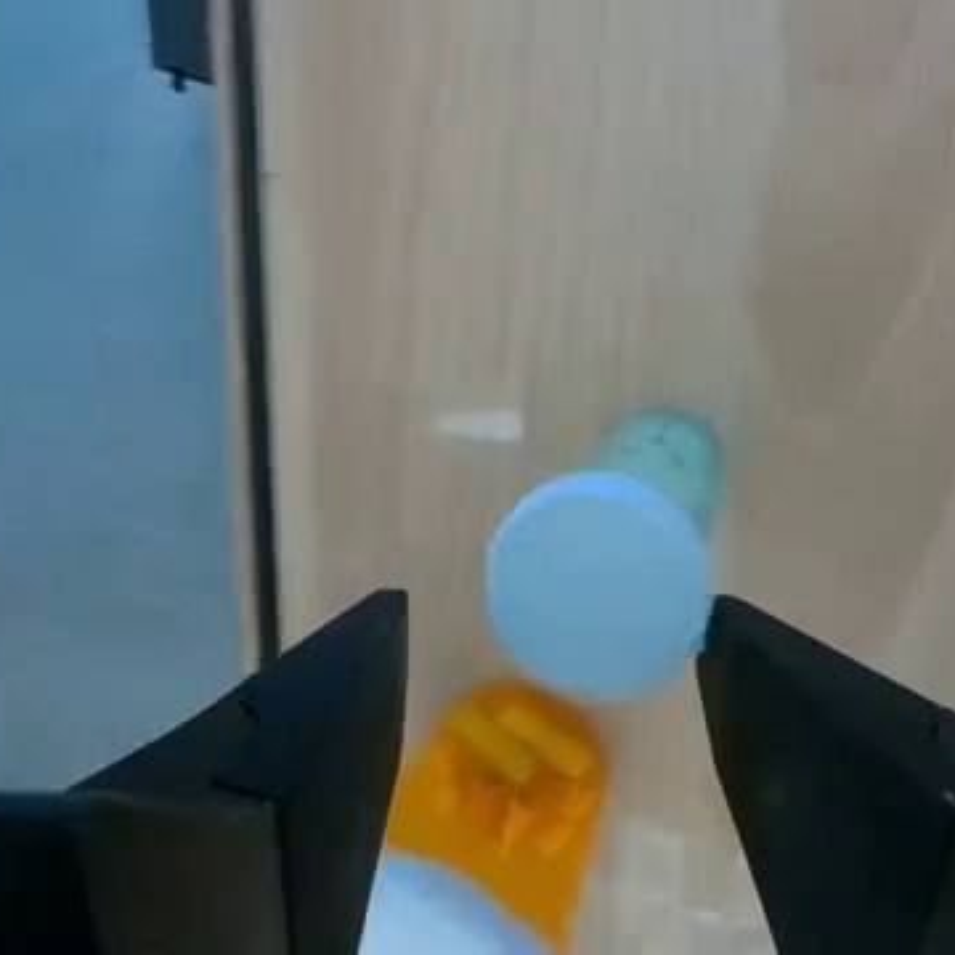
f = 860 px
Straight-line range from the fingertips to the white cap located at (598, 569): 1.7 cm.
